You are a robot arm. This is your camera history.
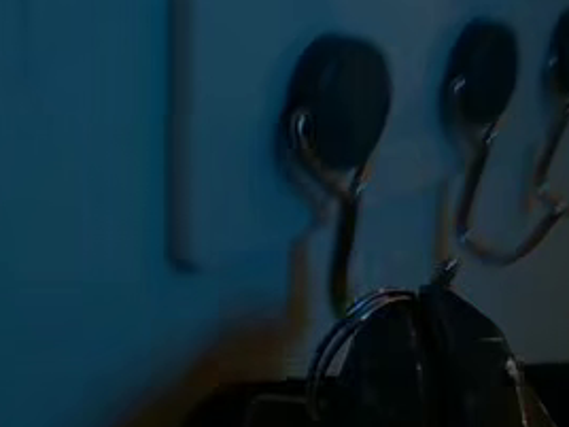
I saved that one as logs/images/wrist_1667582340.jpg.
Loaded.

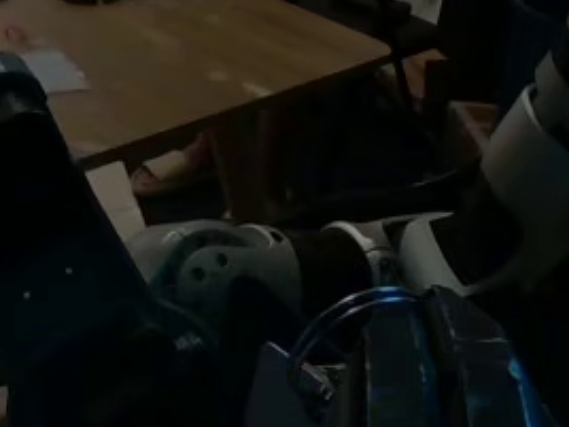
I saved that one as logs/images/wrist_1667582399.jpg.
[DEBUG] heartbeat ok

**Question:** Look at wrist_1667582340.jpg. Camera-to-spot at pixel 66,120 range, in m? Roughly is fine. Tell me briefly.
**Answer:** Roughly 0.08 metres from the viewpoint.

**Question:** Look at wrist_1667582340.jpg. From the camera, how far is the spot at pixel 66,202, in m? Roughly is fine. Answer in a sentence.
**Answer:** I'd estimate 0.09 metres.

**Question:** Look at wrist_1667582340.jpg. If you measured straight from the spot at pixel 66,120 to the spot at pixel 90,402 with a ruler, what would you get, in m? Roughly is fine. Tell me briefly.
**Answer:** About 0.03 metres, straight-line.

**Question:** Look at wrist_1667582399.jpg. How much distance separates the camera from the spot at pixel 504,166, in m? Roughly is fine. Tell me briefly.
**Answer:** About 0.39 metres from the camera.

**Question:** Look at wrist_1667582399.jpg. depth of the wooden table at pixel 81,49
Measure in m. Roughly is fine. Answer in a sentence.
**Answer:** It's 0.84 metres away.

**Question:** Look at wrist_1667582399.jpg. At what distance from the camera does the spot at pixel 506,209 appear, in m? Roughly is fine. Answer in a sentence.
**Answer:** The depth is 0.39 metres.

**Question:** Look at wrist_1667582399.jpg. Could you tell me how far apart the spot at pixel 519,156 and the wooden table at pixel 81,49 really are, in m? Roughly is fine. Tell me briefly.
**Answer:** ~0.57 metres

